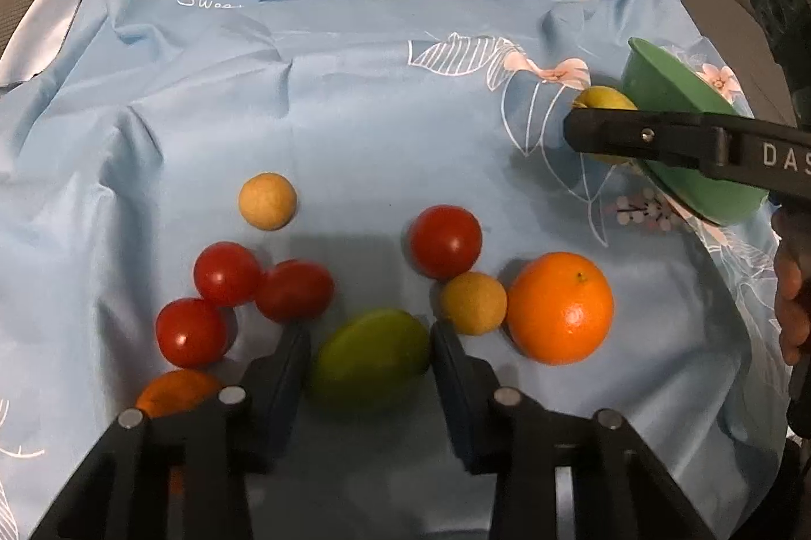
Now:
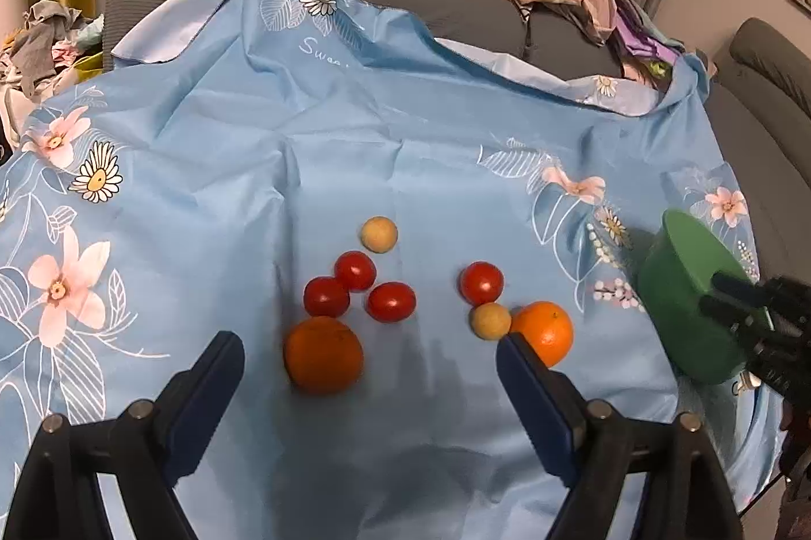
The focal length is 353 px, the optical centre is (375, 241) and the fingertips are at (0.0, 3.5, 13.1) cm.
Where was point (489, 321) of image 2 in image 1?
[469, 311]
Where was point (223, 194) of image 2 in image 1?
[57, 211]
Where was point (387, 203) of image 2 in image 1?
[285, 149]
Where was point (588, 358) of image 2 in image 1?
[630, 321]
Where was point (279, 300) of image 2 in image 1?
[111, 359]
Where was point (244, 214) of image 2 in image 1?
[80, 231]
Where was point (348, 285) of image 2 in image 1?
[213, 304]
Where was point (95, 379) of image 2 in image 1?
out of view
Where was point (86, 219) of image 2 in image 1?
out of view
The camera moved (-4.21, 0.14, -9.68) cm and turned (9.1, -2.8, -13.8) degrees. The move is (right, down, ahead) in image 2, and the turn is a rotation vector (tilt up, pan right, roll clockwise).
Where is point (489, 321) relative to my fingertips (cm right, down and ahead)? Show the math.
Match in image 1: (469, 311)
Lens distortion: small
Without the rotation = (469, 311) rotated by (-9.1, 2.8, 13.8) degrees = (465, 397)
Parallax in y = 397 - 321 = 76 px
Pixels from centre = 397 - 241 = 156 px
Depth = (focal length · move down - pixels from centre · move ahead) / parallax = (353 · 0.14 - 156 · (-9.68)) / 76 = (49.42 - (-1510.08)) / 76 = 1559.5 / 76 = 20.5 cm
Right of the camera ≈ 7.0 cm
Down from the camera ≈ 4.9 cm
Offset = (right, down, depth) - fingertips = (7.0, 4.9, 20.5) - (0.0, 3.5, 13.1) = (7.0, 1.4, 7.4) cm
Would closing now pinch that exact spot? no
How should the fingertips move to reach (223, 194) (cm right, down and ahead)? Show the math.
Match in image 1: (57, 211)
Lens distortion: too large to triangulate
Estimated depth ≈ 23.1 cm
Right of the camera ≈ -10.7 cm
Down from the camera ≈ -3.3 cm
Offset = (right, down, depth) - fingertips = (-10.7, -3.3, 23.1) - (0.0, 3.5, 13.1) = (-10.7, -6.8, 10.0) cm
Would closing now pinch that exact spot? no
